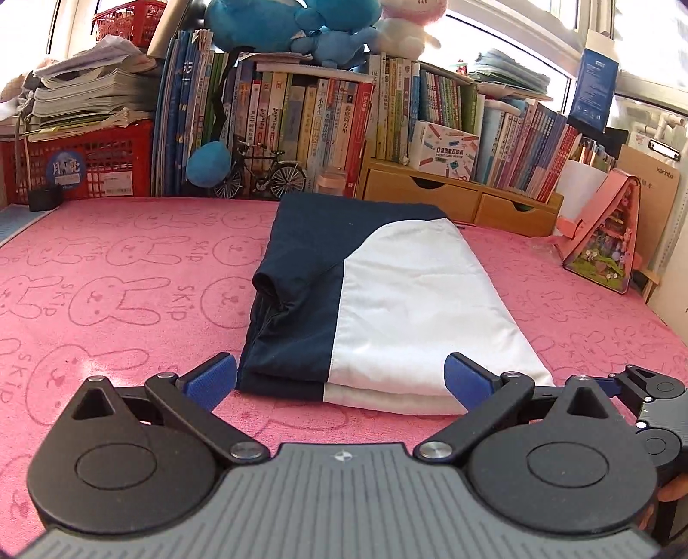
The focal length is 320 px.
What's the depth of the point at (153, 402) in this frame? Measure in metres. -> Approximately 0.077 m.
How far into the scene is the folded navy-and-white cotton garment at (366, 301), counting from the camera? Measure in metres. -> Approximately 0.247 m.
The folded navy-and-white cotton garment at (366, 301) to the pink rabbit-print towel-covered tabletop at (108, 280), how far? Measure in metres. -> Approximately 0.254 m.
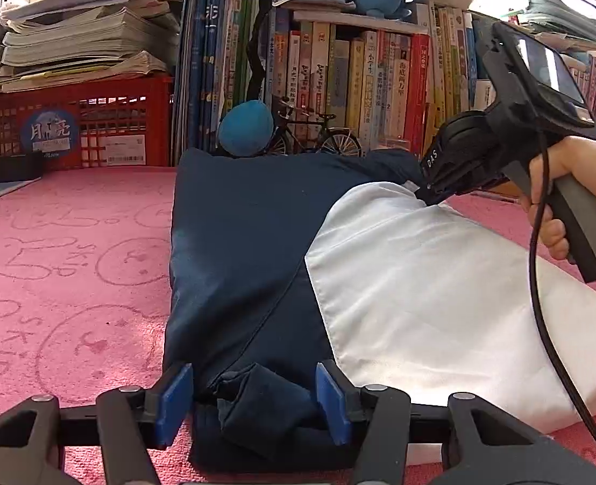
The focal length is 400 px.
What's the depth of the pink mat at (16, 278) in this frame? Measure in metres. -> Approximately 0.222 m.
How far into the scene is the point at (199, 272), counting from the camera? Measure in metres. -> Approximately 0.178 m.
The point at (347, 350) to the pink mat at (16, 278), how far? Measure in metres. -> Approximately 0.218 m.
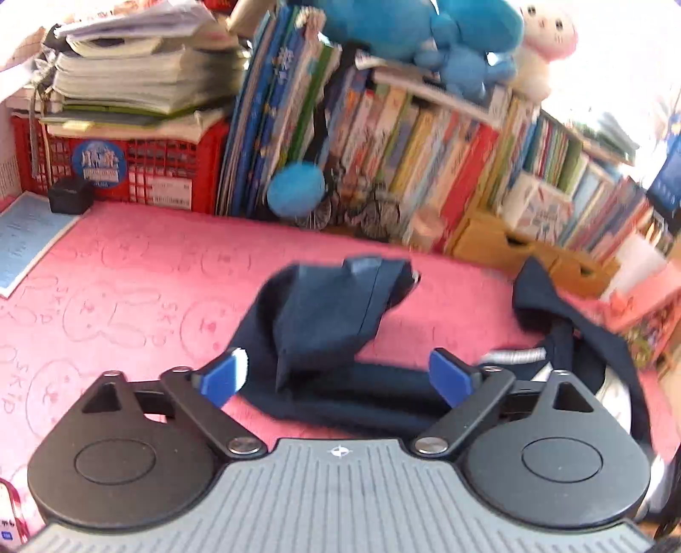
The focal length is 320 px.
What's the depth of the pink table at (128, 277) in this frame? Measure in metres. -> Approximately 0.281 m.
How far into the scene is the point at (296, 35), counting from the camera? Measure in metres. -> Approximately 0.274 m.
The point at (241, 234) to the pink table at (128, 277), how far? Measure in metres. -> Approximately 0.154 m.
